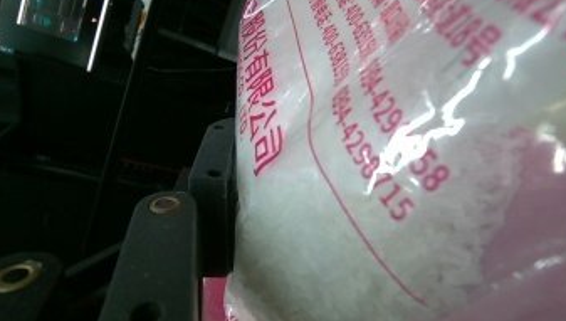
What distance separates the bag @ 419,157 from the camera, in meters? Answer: From the lens, the bag @ 419,157 is about 0.05 m away.
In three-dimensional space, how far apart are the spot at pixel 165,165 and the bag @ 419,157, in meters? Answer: Between the spot at pixel 165,165 and the bag @ 419,157, the distance is 1.92 m.
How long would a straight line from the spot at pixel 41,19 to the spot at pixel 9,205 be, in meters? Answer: The vector from the spot at pixel 41,19 to the spot at pixel 9,205 has a length of 0.78 m.
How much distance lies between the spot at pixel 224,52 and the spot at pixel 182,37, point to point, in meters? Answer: The spot at pixel 224,52 and the spot at pixel 182,37 are 0.20 m apart.
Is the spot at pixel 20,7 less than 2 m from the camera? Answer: Yes
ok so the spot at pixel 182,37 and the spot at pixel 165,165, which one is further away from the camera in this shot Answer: Of the spot at pixel 182,37 and the spot at pixel 165,165, the more distant from the viewpoint is the spot at pixel 165,165.
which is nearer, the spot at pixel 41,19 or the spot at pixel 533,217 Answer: For the spot at pixel 41,19 versus the spot at pixel 533,217, closer to the camera is the spot at pixel 533,217.
